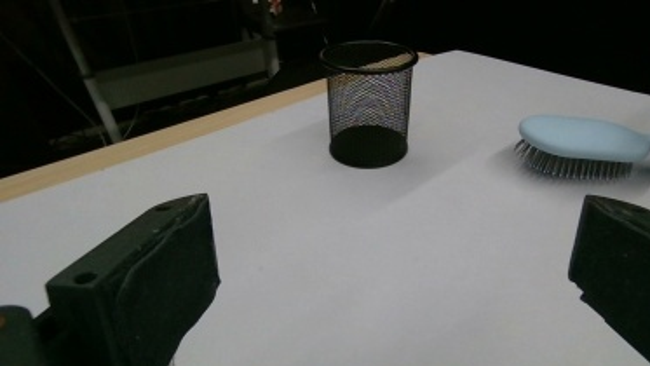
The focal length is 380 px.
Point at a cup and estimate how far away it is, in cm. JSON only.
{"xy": [366, 103], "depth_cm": 33.5}
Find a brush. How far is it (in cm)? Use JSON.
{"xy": [581, 147], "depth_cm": 34.1}
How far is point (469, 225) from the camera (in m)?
0.308
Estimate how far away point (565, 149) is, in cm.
34.3
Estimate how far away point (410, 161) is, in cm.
38.9
